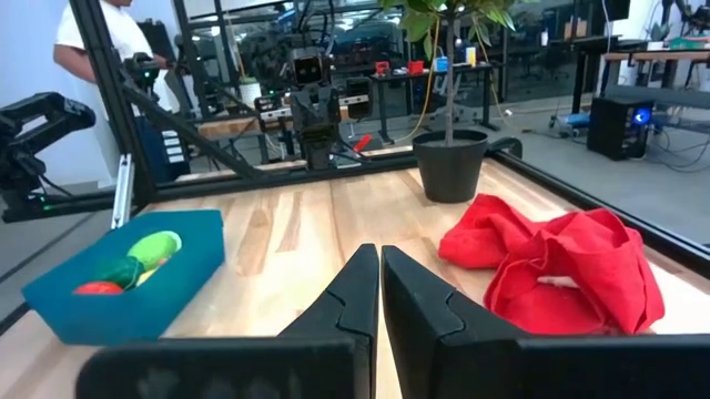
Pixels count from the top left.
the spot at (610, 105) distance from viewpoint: 3244 mm.
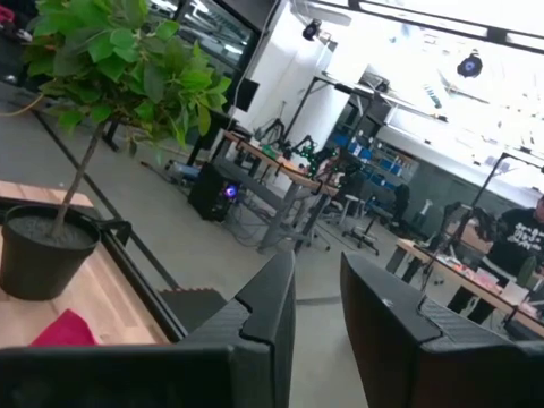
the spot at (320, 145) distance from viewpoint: 5069 mm.
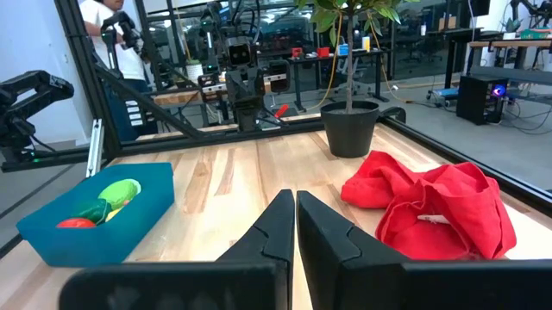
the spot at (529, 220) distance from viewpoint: 349 mm.
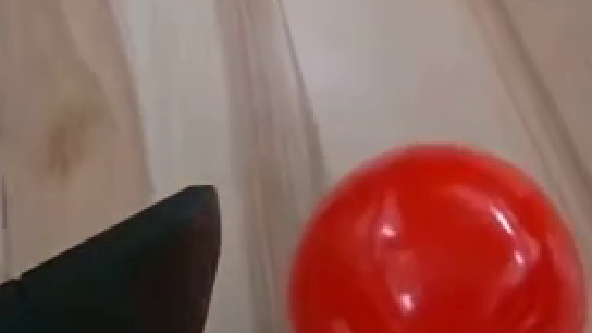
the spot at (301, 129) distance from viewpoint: 180 mm.
